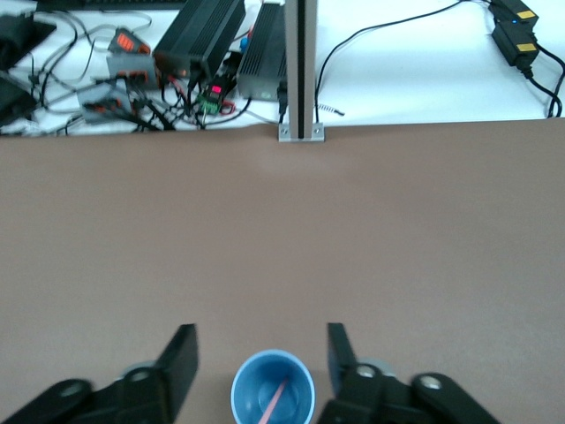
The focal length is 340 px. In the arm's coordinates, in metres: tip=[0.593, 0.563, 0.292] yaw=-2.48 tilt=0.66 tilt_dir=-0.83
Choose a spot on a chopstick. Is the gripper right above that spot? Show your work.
Chopstick: at (274, 402)
Spot straight below the gripper: (288, 381)
Error right in the picture: about -0.015 m
Error up in the picture: about -0.020 m
Picture right, in the arm's axes = (cos(yaw), sin(yaw)) = (cos(-2.48), sin(-2.48)) = (-0.789, -0.614)
Picture up, in the arm's axes = (-sin(yaw), cos(yaw)) = (0.614, -0.789)
Move = error right * picture right + error up * picture up = -0.015 * (-0.789, -0.614) + (-0.020) * (0.614, -0.789) = (0.000, 0.025) m
Target = tip + move = (0.593, 0.563) + (0.000, 0.025) = (0.593, 0.588) m
Distance to move = sqrt(0.000^2 + 0.025^2) = 0.025 m
Lined up (within 0.02 m)? 0.025 >= 0.02, so no
